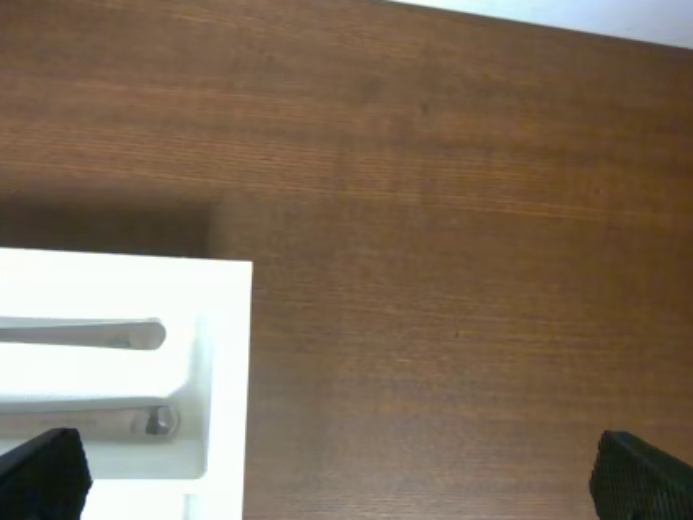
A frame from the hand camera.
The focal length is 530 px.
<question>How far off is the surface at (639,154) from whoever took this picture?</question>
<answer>Depth: 0.403 metres.</answer>
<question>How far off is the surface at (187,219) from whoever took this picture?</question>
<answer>Depth: 0.335 metres.</answer>
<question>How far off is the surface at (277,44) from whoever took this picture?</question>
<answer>Depth: 0.362 metres.</answer>
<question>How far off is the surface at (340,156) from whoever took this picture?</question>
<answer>Depth: 0.359 metres.</answer>
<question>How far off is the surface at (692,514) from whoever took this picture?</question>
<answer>Depth: 0.070 metres.</answer>
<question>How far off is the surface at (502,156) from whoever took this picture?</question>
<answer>Depth: 0.382 metres.</answer>
